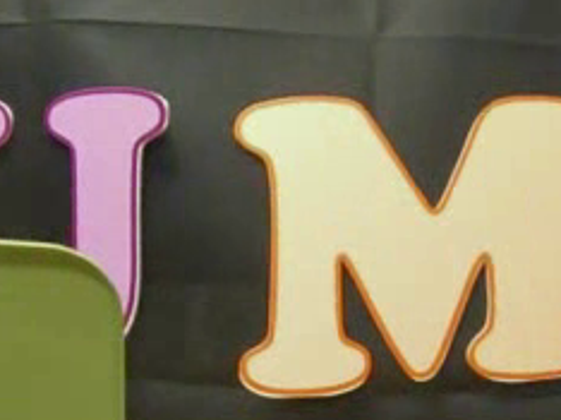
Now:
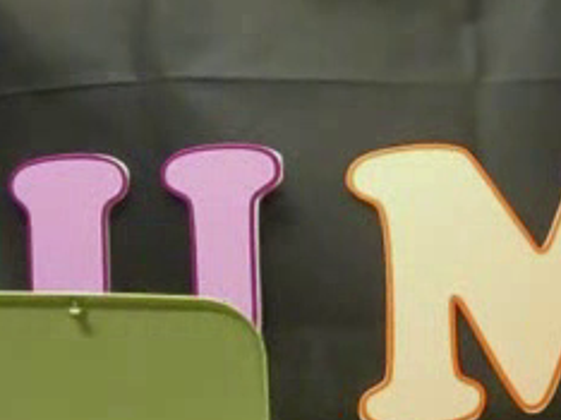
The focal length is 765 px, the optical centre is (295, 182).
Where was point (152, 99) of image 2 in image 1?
[41, 41]
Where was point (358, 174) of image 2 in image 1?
[247, 125]
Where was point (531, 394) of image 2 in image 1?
[418, 361]
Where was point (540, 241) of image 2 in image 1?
[433, 202]
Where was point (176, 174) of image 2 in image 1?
[59, 118]
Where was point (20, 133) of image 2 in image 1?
out of view
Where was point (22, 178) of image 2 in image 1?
out of view
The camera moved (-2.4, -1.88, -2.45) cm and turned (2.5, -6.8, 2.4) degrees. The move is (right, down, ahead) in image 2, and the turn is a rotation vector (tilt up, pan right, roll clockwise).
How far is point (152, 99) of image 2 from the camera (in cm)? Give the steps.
In image 1: (41, 41)
Lens distortion: too large to triangulate
Depth ≈ 77.3 cm
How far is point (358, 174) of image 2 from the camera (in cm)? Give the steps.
In image 1: (247, 125)
Lens distortion: too large to triangulate
Depth ≈ 72.3 cm
